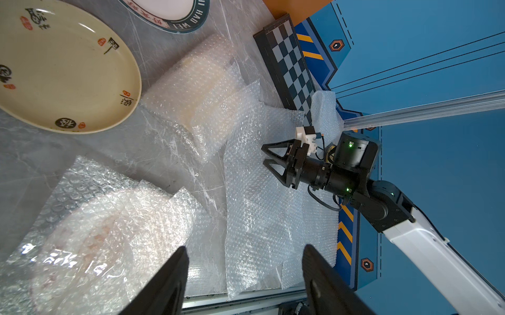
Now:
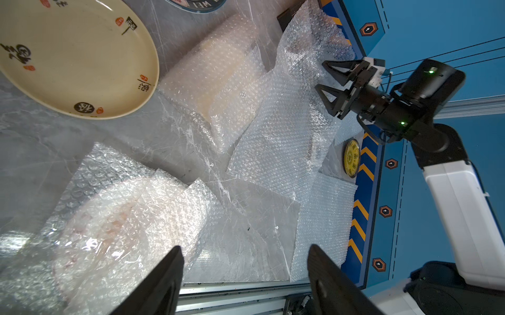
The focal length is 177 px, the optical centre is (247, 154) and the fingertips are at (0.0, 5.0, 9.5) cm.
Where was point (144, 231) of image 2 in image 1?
[128, 243]
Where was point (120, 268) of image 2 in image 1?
[103, 284]
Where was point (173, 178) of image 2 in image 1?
[157, 189]
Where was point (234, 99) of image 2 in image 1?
[216, 111]
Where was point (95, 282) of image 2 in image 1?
[75, 301]
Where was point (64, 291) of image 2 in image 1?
[41, 312]
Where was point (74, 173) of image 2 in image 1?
[55, 187]
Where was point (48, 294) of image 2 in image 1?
out of view
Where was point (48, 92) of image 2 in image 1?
[28, 109]
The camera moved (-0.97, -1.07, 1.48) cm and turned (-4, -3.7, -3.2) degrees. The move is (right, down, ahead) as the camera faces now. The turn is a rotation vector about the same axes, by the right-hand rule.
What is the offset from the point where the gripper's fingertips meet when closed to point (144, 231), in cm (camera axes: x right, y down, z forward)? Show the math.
Match in image 1: (128, 243)
Lens distortion: small
Corrected for the turn = (128, 243) rotated by (4, 3.7, 3.2) degrees = (143, 219)
Shift in y = 219 - 231 = -12 px
Pixels from centre = 219 - 154 = 65 px
Depth = (focal length * move down - pixels from centre * move ahead) / shift = (177 * (-1.07) - 65 * 1.48) / (-12) = (-189.39 - 96.2) / (-12) = -285.59 / (-12) = 23.8 cm
Right of the camera ≈ -13.8 cm
Down from the camera ≈ 9.7 cm
Offset = (right, down, depth) - fingertips = (-13.8, 9.7, 23.8) - (0.0, 5.0, 9.5) = (-13.8, 4.7, 14.3) cm
Between the fingers? no
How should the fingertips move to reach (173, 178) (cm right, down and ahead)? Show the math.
Match in image 1: (157, 189)
Lens distortion: small
Corrected for the turn = (157, 189) rotated by (4, 3.7, 3.2) degrees = (170, 171)
Shift in y = 171 - 178 = -7 px, too small to triangulate
Estimated depth ≈ 25.9 cm
Right of the camera ≈ -10.8 cm
Down from the camera ≈ 3.3 cm
Offset = (right, down, depth) - fingertips = (-10.8, 3.3, 25.9) - (0.0, 5.0, 9.5) = (-10.8, -1.7, 16.4) cm
Between the fingers? no
